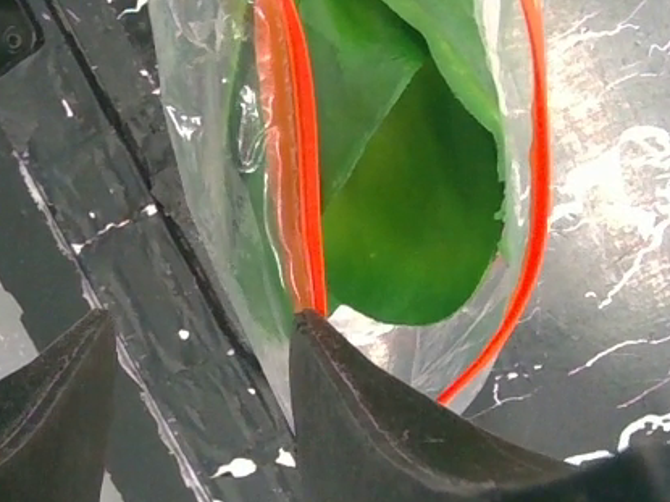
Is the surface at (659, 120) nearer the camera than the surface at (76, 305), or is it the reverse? surface at (659, 120)
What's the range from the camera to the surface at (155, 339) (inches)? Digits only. 16.4
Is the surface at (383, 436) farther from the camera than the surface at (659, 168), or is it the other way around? surface at (659, 168)
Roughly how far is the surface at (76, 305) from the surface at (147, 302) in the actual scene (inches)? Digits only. 1.8
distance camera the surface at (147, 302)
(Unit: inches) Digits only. 16.2
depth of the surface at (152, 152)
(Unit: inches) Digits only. 15.4
